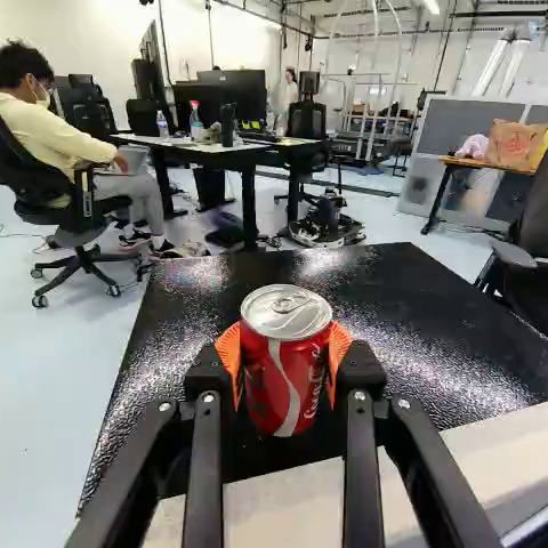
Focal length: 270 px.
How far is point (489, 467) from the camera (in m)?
0.19
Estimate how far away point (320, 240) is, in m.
2.30
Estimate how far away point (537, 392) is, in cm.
25.0
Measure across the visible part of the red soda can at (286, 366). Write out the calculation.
True span ≈ 10.7 cm
Edges: (286, 285), (286, 436)
Apparent span = 436 − 285 = 151 px
